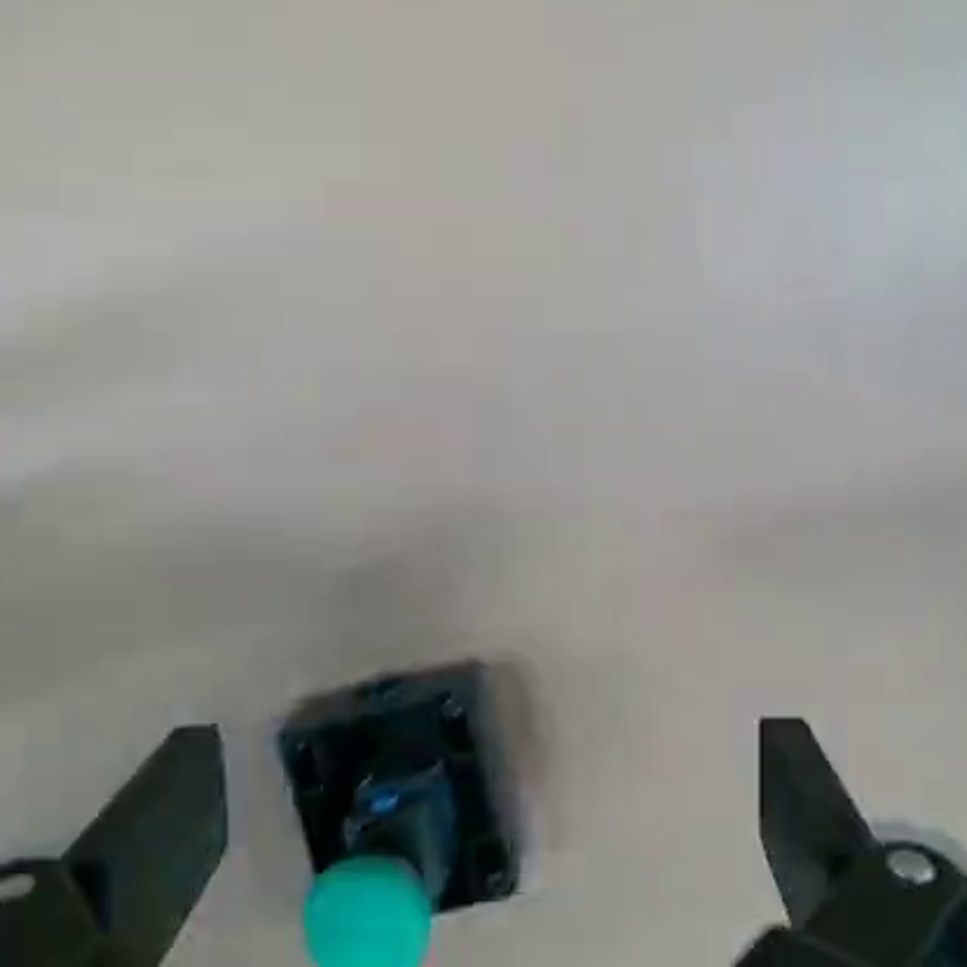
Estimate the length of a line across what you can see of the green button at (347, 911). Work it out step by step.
Physical size: about 3.9 cm
Edge pixels: (303, 911), (429, 911)
Apparent size = 429 - 303 = 126 px
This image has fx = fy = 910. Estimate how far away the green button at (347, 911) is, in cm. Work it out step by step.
Distance = focal length * physical size / apparent size = 910 * 3.9 / 126 = 28.2 cm
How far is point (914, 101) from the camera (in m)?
0.327
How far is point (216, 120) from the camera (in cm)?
34.5
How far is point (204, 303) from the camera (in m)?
0.347
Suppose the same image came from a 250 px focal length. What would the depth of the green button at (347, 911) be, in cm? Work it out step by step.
Distance = focal length * physical size / apparent size = 250 * 3.9 / 126 = 7.7 cm
